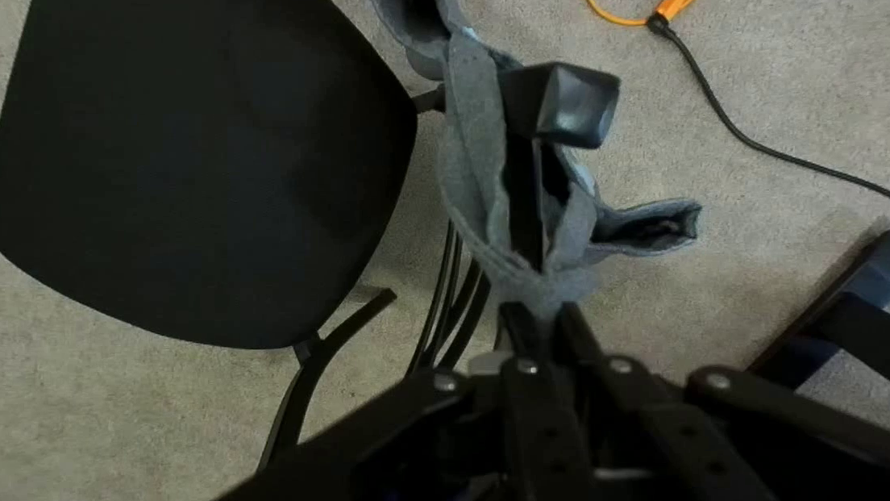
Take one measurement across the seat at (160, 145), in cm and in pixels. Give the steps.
Real size ~ 42.8 cm
Edges: (3, 106), (394, 204)
Size in pixels = sqrt((394 - 3)**2 + (204 - 106)**2) = 403 px
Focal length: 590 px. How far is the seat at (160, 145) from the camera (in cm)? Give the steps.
Depth = focal length * real size / size in pixels = 590 * 42.8 / 403 = 62.7 cm
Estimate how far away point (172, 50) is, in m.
0.610
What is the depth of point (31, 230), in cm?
68.6
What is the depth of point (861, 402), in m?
1.121
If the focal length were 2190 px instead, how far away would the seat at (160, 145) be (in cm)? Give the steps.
Depth = focal length * real size / size in pixels = 2190 * 42.8 / 403 = 232.6 cm
